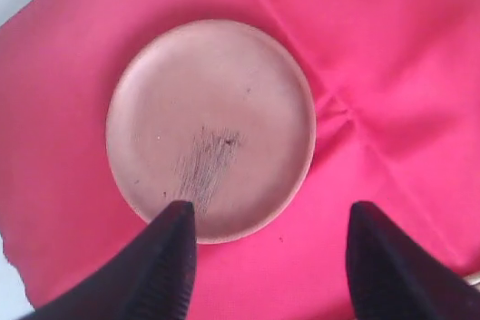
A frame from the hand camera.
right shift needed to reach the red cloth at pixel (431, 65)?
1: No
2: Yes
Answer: 2
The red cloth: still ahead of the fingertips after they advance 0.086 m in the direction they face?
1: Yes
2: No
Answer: 1
